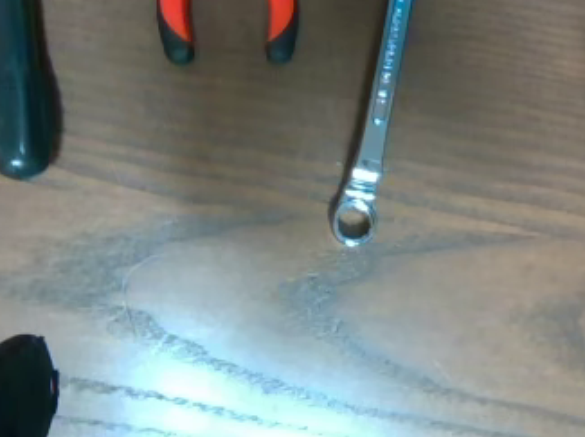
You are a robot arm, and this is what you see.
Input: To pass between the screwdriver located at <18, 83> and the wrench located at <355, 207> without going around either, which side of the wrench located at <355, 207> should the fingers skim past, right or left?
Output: Left.
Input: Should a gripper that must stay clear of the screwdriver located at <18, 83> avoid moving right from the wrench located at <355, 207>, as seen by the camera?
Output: No.
